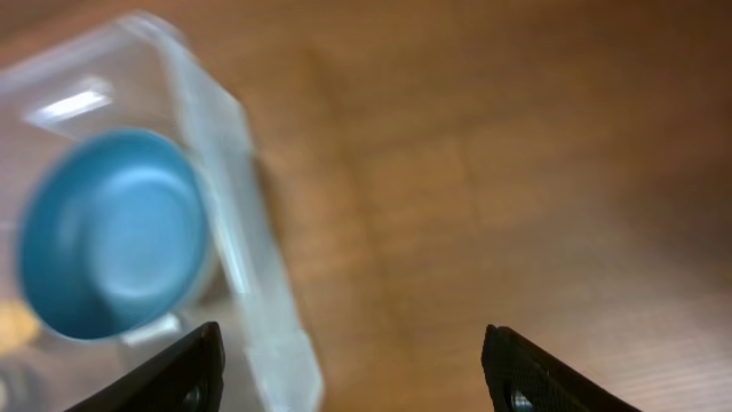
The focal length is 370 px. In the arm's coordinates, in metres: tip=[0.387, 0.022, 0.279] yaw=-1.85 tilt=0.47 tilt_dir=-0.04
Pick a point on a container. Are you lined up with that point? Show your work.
Container: at (120, 79)
Spot straight below the gripper: (397, 246)
Gap right in the picture ≈ -0.240 m
Gap up in the picture ≈ 0.150 m
Picture right, in the arm's axes = (cos(yaw), sin(yaw)) = (cos(-1.85), sin(-1.85)) = (-0.276, -0.961)
Picture up, in the arm's axes = (-sin(yaw), cos(yaw)) = (0.961, -0.276)
Move = gap right × picture right + gap up × picture up = -0.240 × (-0.276, -0.961) + 0.150 × (0.961, -0.276) = (0.210, 0.189) m
New position = tip + move = (0.387, 0.022) + (0.210, 0.189) = (0.597, 0.211) m
Distance to move = √(0.210² + 0.189²) = 0.283 m
Lined up (within 0.02 m)? 0.283 ≥ 0.02, so no
